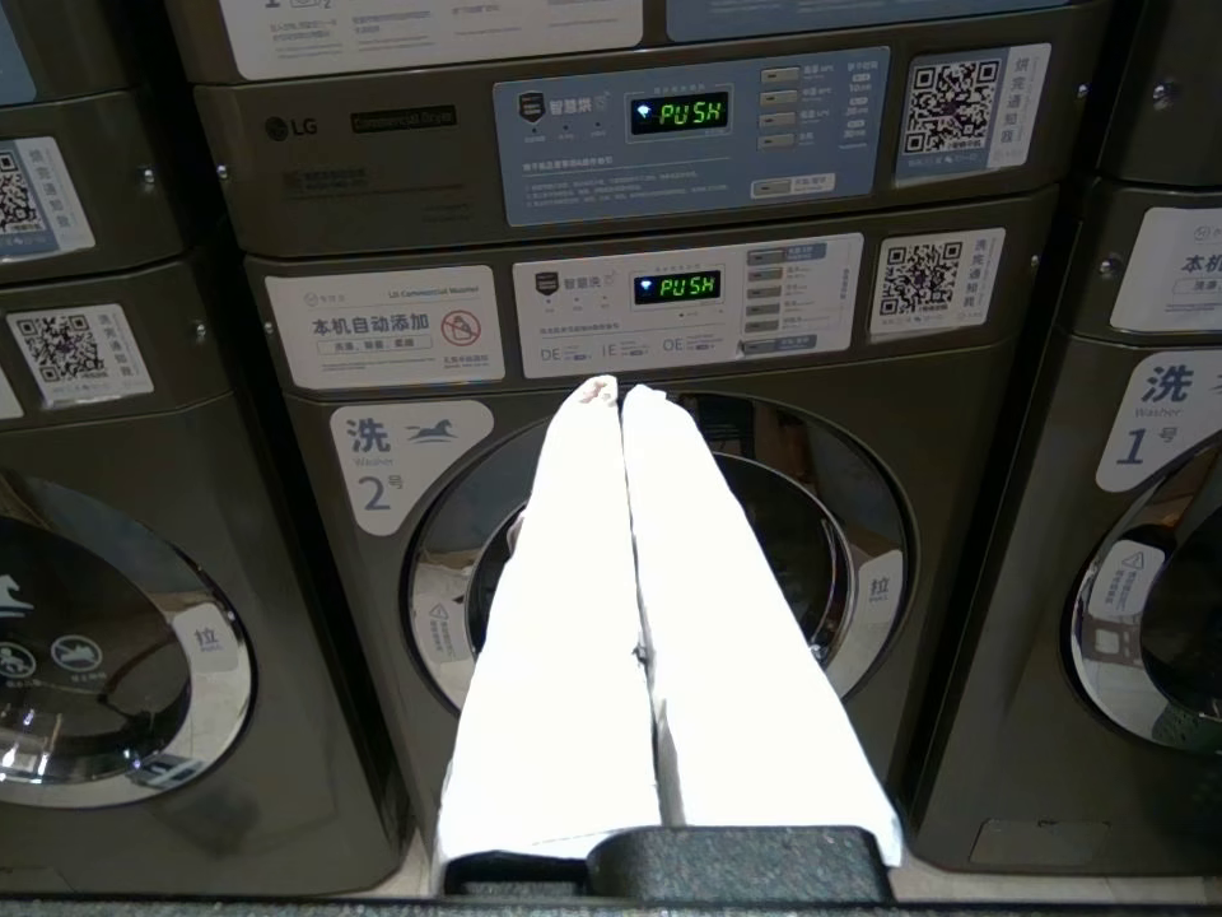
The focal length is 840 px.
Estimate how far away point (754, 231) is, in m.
0.659
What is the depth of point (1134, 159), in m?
0.648
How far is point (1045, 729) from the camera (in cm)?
100.5
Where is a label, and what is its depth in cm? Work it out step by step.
Location: (381, 329)
Edge pixels: (279, 334), (498, 322)
Apparent size = sqrt((498 - 279)**2 + (334 - 322)**2) = 219 px
Actual size ~ 19.0 cm
Depth = focal length * actual size / apparent size = 840 * 19.0 / 219 = 72.9 cm
